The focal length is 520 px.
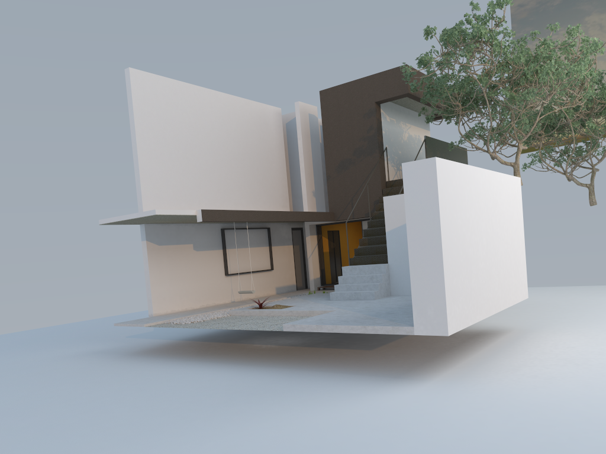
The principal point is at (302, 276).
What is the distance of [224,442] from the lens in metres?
5.44

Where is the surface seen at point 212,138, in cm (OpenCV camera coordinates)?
(-243, -373, 1408)

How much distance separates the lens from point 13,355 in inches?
498

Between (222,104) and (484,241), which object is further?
(222,104)

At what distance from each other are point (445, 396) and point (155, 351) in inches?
281

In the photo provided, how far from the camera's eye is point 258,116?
15633mm

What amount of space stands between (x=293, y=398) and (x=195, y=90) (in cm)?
974

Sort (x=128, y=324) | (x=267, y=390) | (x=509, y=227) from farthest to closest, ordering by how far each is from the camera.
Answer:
1. (x=128, y=324)
2. (x=509, y=227)
3. (x=267, y=390)

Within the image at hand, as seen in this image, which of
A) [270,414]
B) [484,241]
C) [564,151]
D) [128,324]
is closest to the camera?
[270,414]

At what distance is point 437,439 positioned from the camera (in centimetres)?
503

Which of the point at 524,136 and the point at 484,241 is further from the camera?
the point at 524,136

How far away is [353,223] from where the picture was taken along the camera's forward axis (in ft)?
59.5

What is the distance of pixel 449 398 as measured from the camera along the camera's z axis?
632 centimetres

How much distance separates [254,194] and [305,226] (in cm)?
191

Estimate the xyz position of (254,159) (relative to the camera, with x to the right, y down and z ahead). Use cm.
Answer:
(-142, -345, 1541)

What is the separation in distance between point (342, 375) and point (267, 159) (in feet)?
31.4

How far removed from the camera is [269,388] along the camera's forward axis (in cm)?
752

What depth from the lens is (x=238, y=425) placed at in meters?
5.96

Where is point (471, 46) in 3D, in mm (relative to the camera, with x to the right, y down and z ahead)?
(3143, -4286, 9755)

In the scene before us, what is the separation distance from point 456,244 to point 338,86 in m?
8.92

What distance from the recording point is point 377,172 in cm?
1417

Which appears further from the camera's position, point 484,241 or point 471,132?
point 471,132

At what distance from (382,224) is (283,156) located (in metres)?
4.93
